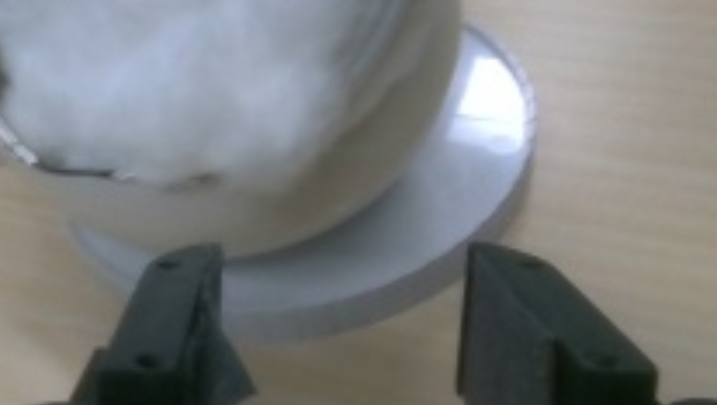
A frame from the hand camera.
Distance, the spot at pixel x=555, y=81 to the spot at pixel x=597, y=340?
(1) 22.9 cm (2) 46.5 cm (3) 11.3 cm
1
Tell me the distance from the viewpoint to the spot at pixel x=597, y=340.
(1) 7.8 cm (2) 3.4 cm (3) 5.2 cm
1
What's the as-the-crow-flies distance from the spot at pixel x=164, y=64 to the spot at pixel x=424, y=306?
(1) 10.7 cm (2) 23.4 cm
1
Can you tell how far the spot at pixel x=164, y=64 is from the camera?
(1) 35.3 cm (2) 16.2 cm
2
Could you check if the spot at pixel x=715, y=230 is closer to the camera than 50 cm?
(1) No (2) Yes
2
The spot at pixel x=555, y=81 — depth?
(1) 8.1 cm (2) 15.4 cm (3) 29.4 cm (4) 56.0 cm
3
